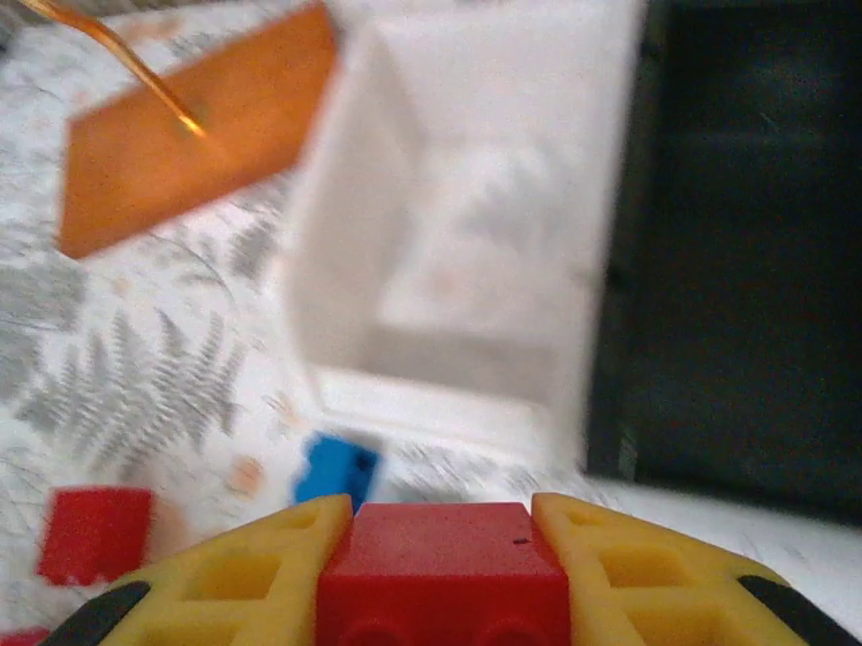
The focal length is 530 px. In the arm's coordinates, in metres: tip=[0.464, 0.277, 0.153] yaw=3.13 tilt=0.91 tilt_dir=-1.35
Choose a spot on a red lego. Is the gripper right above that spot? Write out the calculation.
Red lego: at (443, 572)
Going straight down, the gripper lands at: (441, 522)
Error right in the image ≈ 0.007 m
Error up in the image ≈ -0.008 m
Image right, in the arm's axes = (cos(yaw), sin(yaw)) = (cos(3.13), sin(3.13)) = (-1.000, 0.012)
Image up, in the arm's axes = (-sin(yaw), cos(yaw)) = (-0.012, -1.000)
Move = error right * image right + error up * image up = 0.007 * (-1.000, 0.012) + (-0.008) * (-0.012, -1.000) = (-0.007, 0.008) m
Goal = tip + move = (0.464, 0.277) + (-0.007, 0.008) = (0.457, 0.285) m
Length of the move = sqrt((-0.007)^2 + 0.008^2) = 0.011 m
Lined up (within 0.02 m)? 0.011 < 0.02, so yes
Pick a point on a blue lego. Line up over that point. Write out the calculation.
Blue lego: at (338, 469)
Going straight down, the gripper lands at: (441, 522)
Error right in the image ≈ -0.072 m
Error up in the image ≈ 0.030 m
Image right, in the arm's axes = (cos(yaw), sin(yaw)) = (cos(3.13), sin(3.13)) = (-1.000, 0.012)
Image up, in the arm's axes = (-sin(yaw), cos(yaw)) = (-0.012, -1.000)
Move = error right * image right + error up * image up = -0.072 * (-1.000, 0.012) + 0.030 * (-0.012, -1.000) = (0.072, -0.031) m
Goal = tip + move = (0.464, 0.277) + (0.072, -0.031) = (0.536, 0.246) m
Length of the move = sqrt(0.072^2 + (-0.031)^2) = 0.078 m
Lined up before moving (within 0.02 m)? 0.078 >= 0.02, so no
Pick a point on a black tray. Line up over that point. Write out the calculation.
Black tray: at (741, 242)
Going straight down, the gripper lands at: (441, 522)
Error right in the image ≈ 0.103 m
Error up in the image ≈ 0.118 m
Image right, in the arm's axes = (cos(yaw), sin(yaw)) = (cos(3.13), sin(3.13)) = (-1.000, 0.012)
Image up, in the arm's axes = (-sin(yaw), cos(yaw)) = (-0.012, -1.000)
Move = error right * image right + error up * image up = 0.103 * (-1.000, 0.012) + 0.118 * (-0.012, -1.000) = (-0.104, -0.117) m
Goal = tip + move = (0.464, 0.277) + (-0.104, -0.117) = (0.360, 0.160) m
Length of the move = sqrt((-0.104)^2 + (-0.117)^2) = 0.157 m
Lined up before moving (within 0.02 m)? 0.157 >= 0.02, so no
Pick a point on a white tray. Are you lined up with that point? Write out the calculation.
White tray: at (445, 370)
Going straight down, the gripper lands at: (441, 522)
Error right in the image ≈ -0.034 m
Error up in the image ≈ 0.078 m
Image right, in the arm's axes = (cos(yaw), sin(yaw)) = (cos(3.13), sin(3.13)) = (-1.000, 0.012)
Image up, in the arm's axes = (-sin(yaw), cos(yaw)) = (-0.012, -1.000)
Move = error right * image right + error up * image up = -0.034 * (-1.000, 0.012) + 0.078 * (-0.012, -1.000) = (0.033, -0.078) m
Goal = tip + move = (0.464, 0.277) + (0.033, -0.078) = (0.497, 0.199) m
Length of the move = sqrt(0.033^2 + (-0.078)^2) = 0.085 m
Lined up (within 0.02 m)? 0.085 >= 0.02, so no
